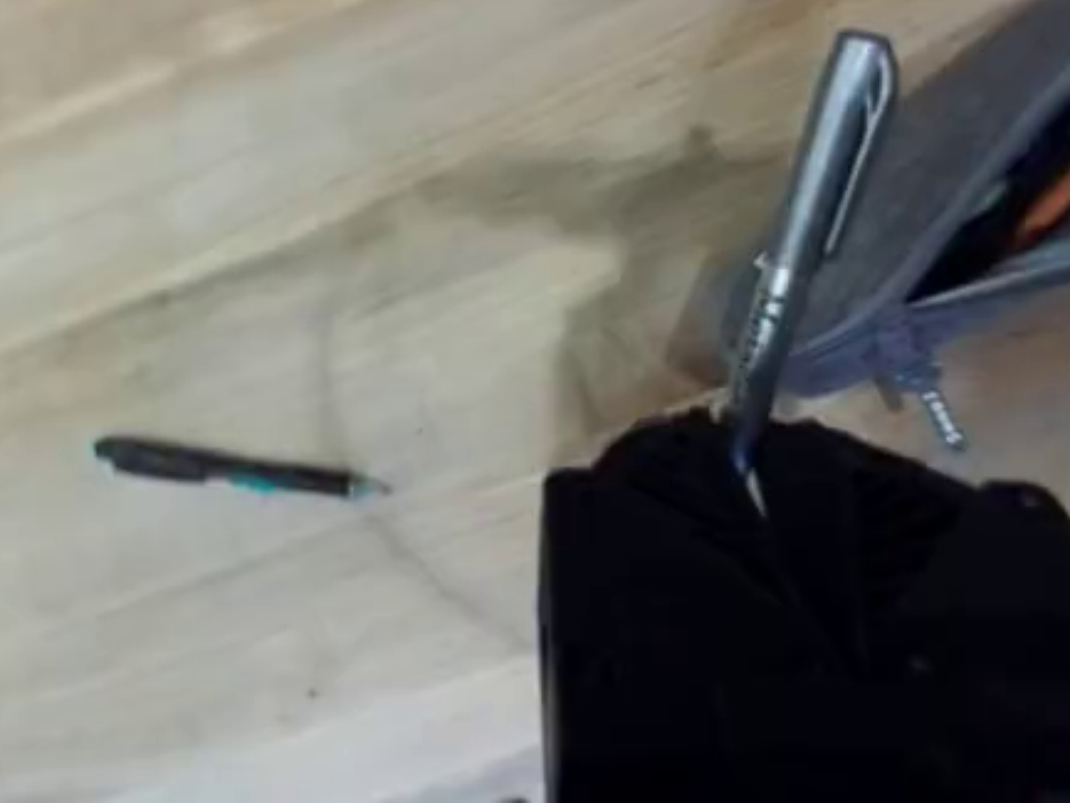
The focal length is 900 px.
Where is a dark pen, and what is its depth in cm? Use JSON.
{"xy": [149, 458], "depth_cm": 44.2}
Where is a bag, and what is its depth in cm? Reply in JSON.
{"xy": [890, 305], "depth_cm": 32.7}
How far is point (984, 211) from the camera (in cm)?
38.5
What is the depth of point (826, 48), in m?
0.415
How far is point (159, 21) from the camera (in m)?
0.430
